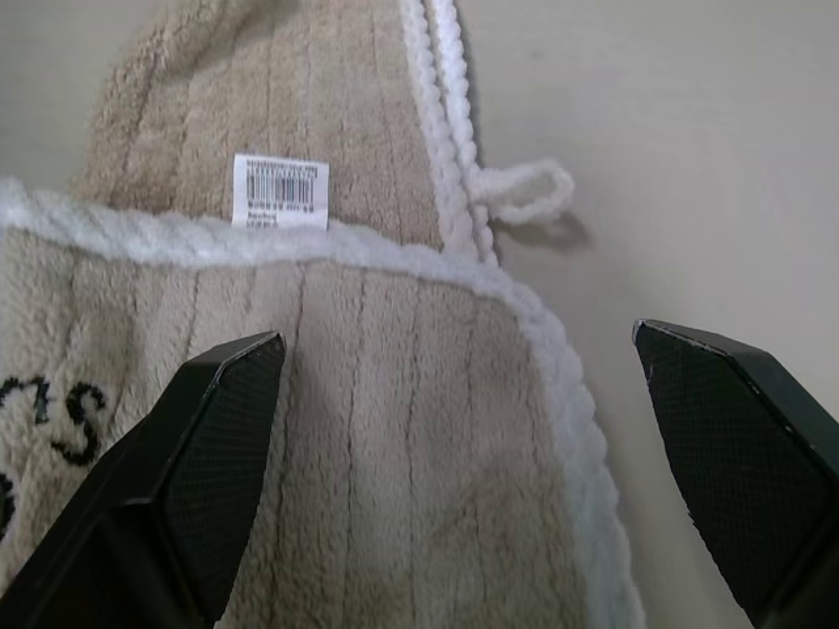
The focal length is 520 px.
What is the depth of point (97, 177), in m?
0.127
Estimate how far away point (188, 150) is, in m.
0.135
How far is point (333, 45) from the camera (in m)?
0.171
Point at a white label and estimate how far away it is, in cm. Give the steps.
Pixel: (281, 189)
Edges: (234, 190), (328, 193)
Span in pixels = √((328 - 234)² + (193 - 190)²) = 94 px
True span ≈ 2.3 cm
Depth = focal length × true span / span in pixels = 520 × 2.3 / 94 = 12.7 cm
